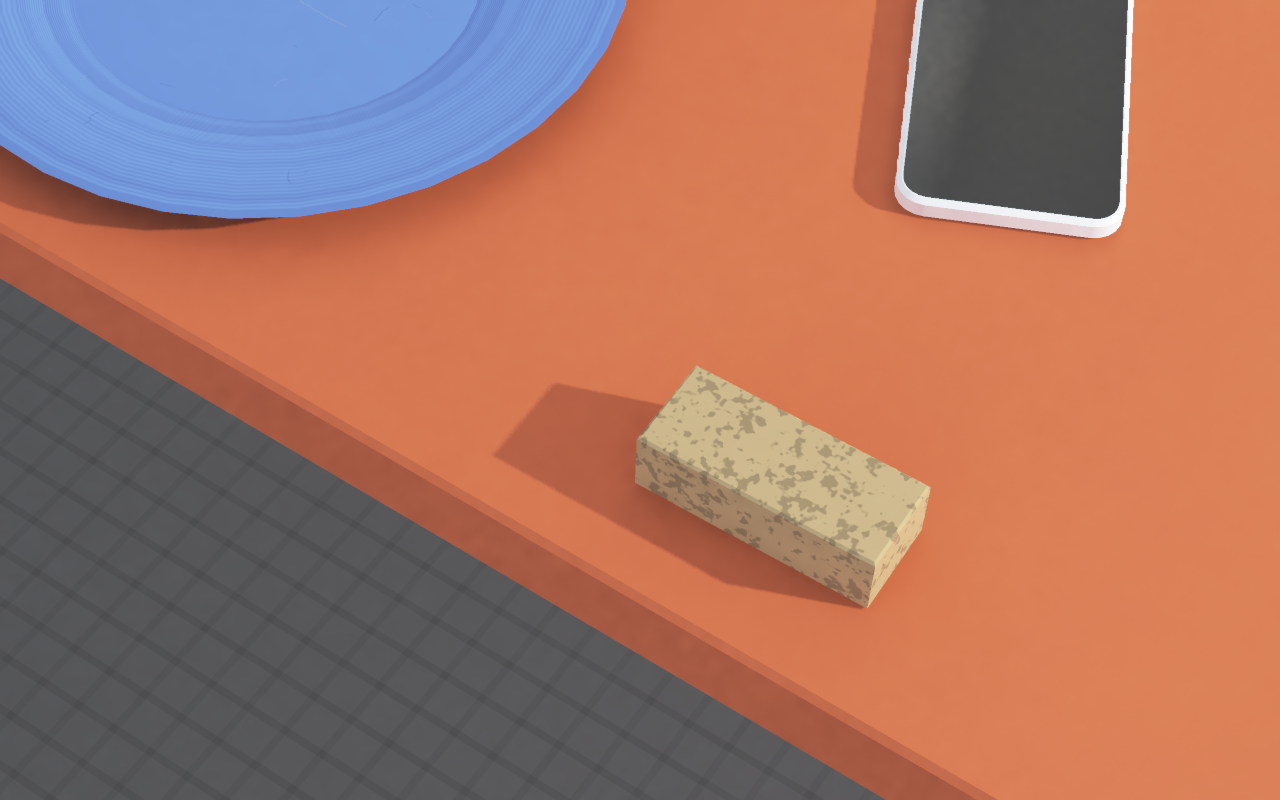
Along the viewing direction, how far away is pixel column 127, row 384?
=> 183.1 cm
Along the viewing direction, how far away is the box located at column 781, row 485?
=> 64.3 cm
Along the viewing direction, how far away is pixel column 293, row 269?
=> 71.2 cm
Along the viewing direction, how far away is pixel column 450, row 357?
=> 69.4 cm
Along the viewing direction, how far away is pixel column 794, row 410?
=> 68.6 cm
